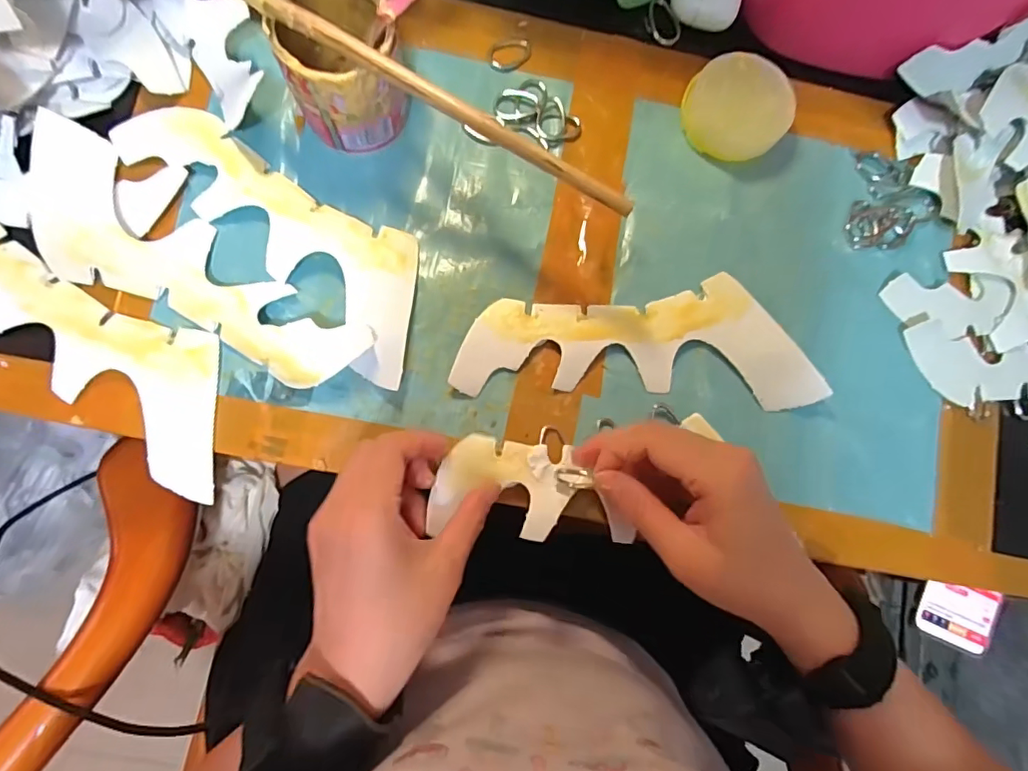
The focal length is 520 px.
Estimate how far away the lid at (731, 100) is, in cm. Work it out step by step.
Opposite edges: (680, 105), (797, 105)
True size ≈ 7.6 cm
Apparent size = 797 - 680 = 117 px
Depth = focal length × true size / apparent size = 520 × 7.6 / 117 = 33.8 cm
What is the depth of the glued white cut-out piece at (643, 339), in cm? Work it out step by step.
Opposite edges: (449, 372), (831, 390)
True size ≈ 23.7 cm
Apparent size = √((831 - 449)² + (390 - 372)²) = 382 px
Depth = focal length × true size / apparent size = 520 × 23.7 / 382 = 32.3 cm
